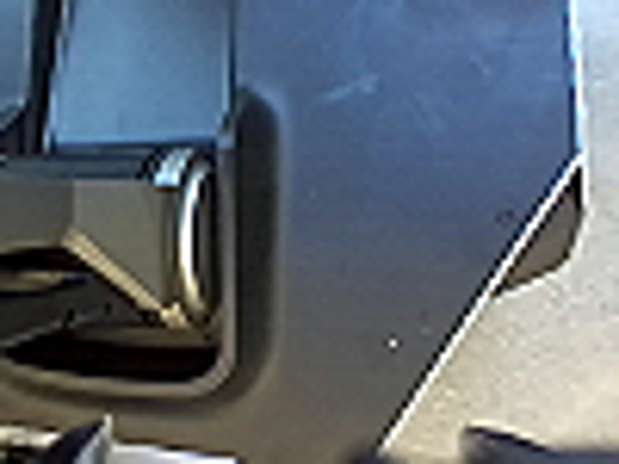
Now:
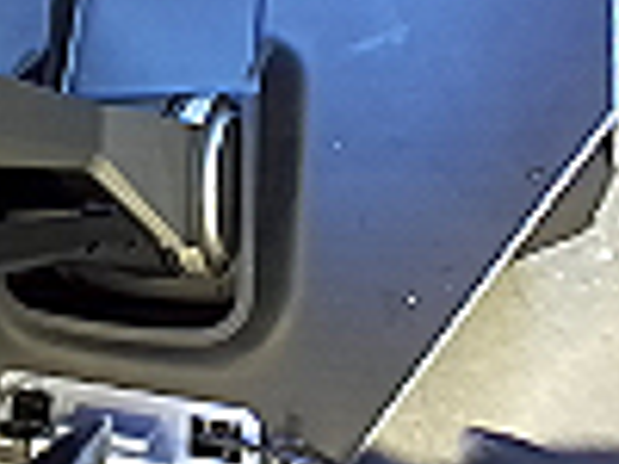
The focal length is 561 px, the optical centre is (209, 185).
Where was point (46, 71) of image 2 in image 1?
[28, 122]
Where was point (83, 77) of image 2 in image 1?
[64, 127]
